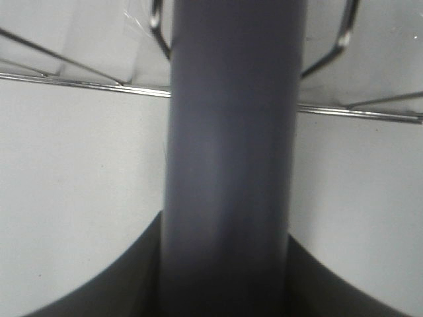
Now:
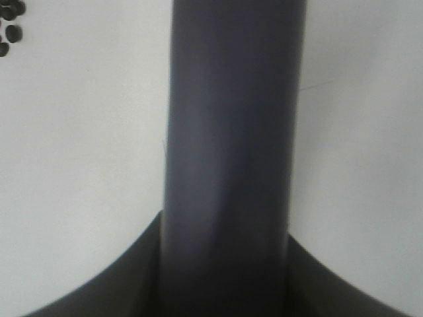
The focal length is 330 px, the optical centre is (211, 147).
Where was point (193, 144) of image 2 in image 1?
moved
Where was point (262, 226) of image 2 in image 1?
on the gripper
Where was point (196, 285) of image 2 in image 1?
moved
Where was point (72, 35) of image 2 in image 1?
out of view
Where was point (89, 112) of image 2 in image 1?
out of view
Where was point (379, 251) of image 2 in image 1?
out of view
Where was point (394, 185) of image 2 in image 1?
out of view
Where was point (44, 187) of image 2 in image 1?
out of view
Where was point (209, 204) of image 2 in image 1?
moved
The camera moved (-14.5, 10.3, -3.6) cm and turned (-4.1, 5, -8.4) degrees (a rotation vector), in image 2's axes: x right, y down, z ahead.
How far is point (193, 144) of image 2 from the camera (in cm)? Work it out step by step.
Match in image 1: it moved, so can't triangulate
Depth by eye ≈ 8.3 cm
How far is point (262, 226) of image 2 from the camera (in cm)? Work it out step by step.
Match in image 1: it moves with the camera, so can't triangulate
Depth by eye ≈ 8.7 cm
